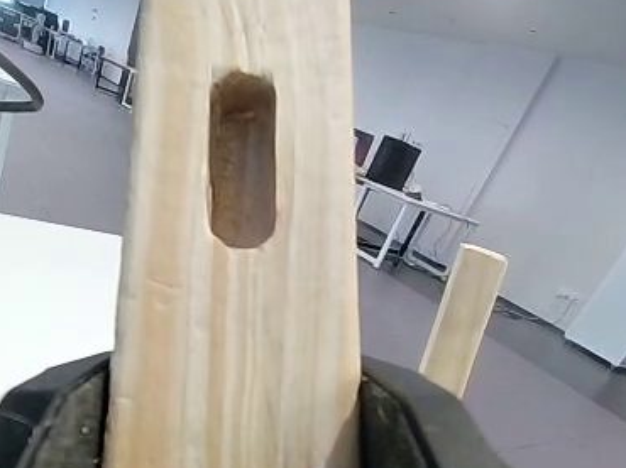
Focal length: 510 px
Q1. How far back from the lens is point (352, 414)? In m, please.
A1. ~0.079 m

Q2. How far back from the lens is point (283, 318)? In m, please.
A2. ~0.083 m

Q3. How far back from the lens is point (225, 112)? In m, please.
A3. ~0.100 m

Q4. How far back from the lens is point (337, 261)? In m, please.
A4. ~0.090 m

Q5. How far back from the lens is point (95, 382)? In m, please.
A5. ~0.071 m

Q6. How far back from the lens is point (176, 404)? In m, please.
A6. ~0.073 m

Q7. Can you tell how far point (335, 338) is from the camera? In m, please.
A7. ~0.084 m

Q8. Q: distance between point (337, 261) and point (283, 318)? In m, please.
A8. ~0.014 m

